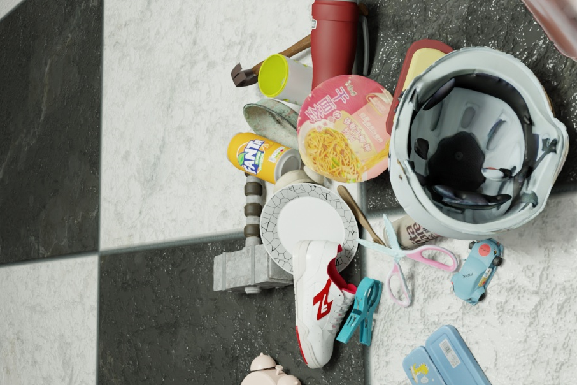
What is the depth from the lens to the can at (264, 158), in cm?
115.9
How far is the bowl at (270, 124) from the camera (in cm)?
113.8
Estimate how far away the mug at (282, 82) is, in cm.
113.6
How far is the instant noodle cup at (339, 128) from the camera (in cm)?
100.5
